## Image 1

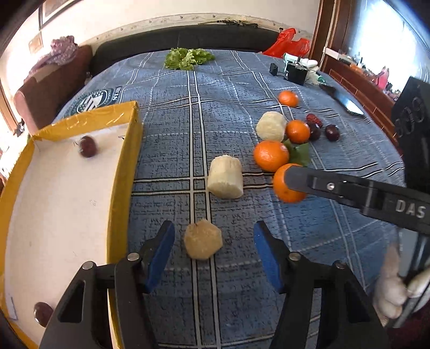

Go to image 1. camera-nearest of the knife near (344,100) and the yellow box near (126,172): The yellow box.
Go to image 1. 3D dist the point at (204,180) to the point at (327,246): 143 millimetres.
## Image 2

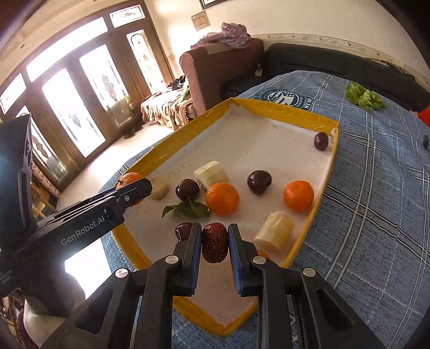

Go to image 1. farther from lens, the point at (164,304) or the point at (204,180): The point at (204,180).
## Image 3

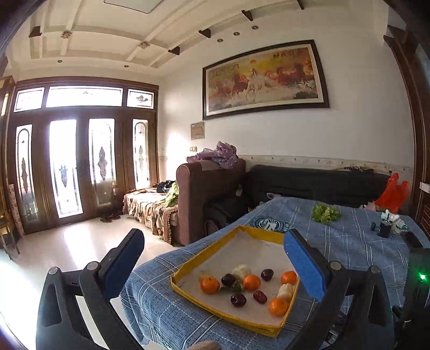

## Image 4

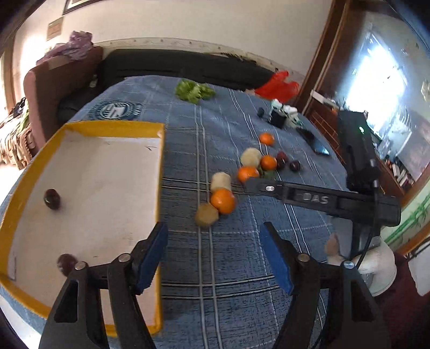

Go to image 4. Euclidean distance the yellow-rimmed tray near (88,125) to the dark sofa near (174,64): 1331 millimetres.
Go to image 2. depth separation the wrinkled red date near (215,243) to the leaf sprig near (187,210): 88 millimetres.
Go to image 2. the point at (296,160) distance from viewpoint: 214 millimetres.
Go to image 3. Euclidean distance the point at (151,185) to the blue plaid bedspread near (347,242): 3448 millimetres.
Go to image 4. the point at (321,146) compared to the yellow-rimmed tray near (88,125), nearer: The yellow-rimmed tray near (88,125).
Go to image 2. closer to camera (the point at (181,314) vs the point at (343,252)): The point at (181,314).
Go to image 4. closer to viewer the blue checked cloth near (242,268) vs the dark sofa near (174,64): The blue checked cloth.
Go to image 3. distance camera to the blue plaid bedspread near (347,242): 380 millimetres.
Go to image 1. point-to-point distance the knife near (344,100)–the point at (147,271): 531 millimetres.
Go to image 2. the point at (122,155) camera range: 2046 millimetres.
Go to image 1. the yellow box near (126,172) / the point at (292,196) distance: 144 millimetres.
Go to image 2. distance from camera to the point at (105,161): 2155 millimetres.
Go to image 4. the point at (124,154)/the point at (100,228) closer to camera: The point at (100,228).
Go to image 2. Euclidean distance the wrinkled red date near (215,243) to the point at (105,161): 2675 millimetres.
